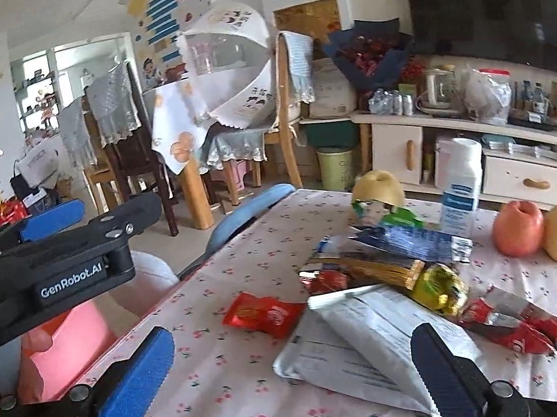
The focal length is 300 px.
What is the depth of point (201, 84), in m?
1.139
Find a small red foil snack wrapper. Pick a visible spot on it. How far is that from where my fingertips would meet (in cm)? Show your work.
Where the fingertips would meet: at (297, 328), depth ≈ 12.9 cm
Small red foil snack wrapper: at (264, 315), depth ≈ 27.7 cm
Ahead = object depth - fingertip depth = 27.7 - 12.9 = 14.8 cm
Right of the fingertips ≈ -3.0 cm
Down from the fingertips ≈ 2.9 cm
Total distance = sqrt(ahead^2 + right^2 + down^2) = sqrt(14.8^2 + (-3.0)^2 + 2.9^2) = 15.4 cm
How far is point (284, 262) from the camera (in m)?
0.387
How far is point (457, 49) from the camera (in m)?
1.083
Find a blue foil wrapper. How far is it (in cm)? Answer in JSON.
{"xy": [413, 241], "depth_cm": 28.1}
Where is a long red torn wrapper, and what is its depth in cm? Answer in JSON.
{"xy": [519, 327], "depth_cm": 20.1}
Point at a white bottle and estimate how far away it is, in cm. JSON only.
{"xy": [459, 187], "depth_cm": 32.6}
